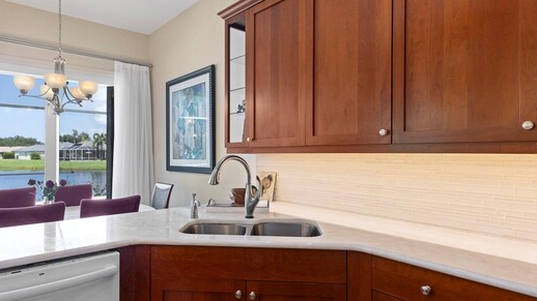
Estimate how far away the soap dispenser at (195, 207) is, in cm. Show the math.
Opposite edges: (195, 193), (192, 219)
Real size ≈ 16.4 cm
Size in pixels = √((195 - 192)² + (219 - 193)²) = 26 px
Focal length ≈ 330 px
Depth = focal length × real size / size in pixels = 330 × 16.4 / 26 = 208.2 cm
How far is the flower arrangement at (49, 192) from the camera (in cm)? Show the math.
Opposite edges: (26, 184), (66, 185)
Real size ≈ 36.6 cm
Size in pixels = √((66 - 26)² + (185 - 184)²) = 40 px
Depth = focal length × real size / size in pixels = 330 × 36.6 / 40 = 301.9 cm
